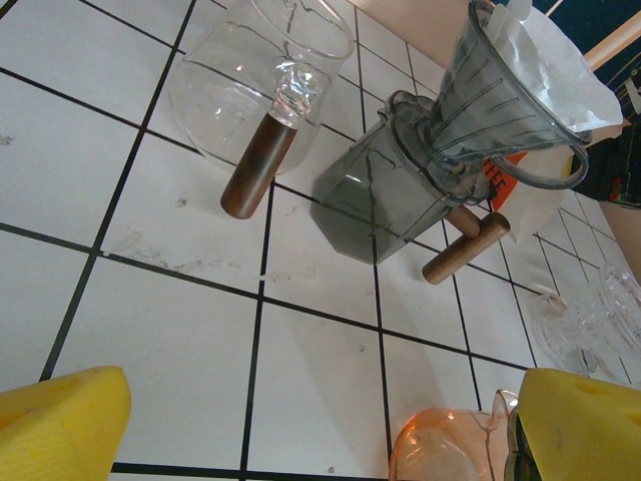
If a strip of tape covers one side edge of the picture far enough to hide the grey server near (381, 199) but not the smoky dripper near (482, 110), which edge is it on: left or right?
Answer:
left
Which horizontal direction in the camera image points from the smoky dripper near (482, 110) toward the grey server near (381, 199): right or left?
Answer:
left
